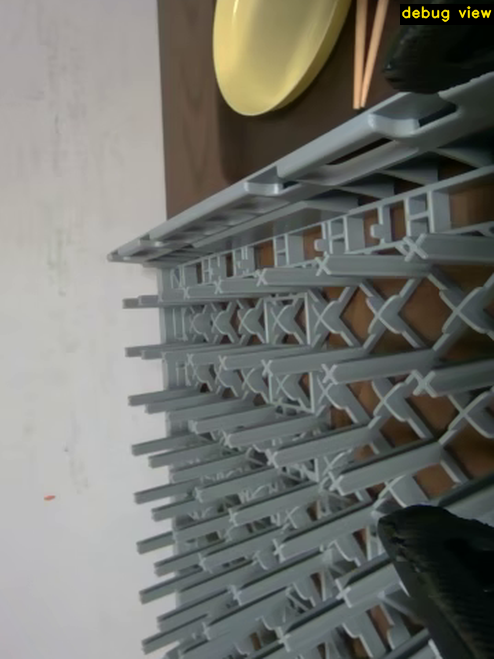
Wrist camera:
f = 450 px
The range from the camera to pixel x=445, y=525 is 9.3 cm.
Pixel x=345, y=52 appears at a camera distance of 30.7 cm.
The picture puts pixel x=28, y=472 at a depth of 52.3 cm.
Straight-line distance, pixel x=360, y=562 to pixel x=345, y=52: 36.5 cm.
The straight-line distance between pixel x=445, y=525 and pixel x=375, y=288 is 22.0 cm.
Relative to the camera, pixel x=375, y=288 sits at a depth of 29.7 cm.
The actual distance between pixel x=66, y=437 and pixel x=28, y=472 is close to 5.5 cm.
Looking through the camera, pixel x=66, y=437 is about 54.5 cm away.
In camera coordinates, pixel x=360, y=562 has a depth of 32.5 cm.
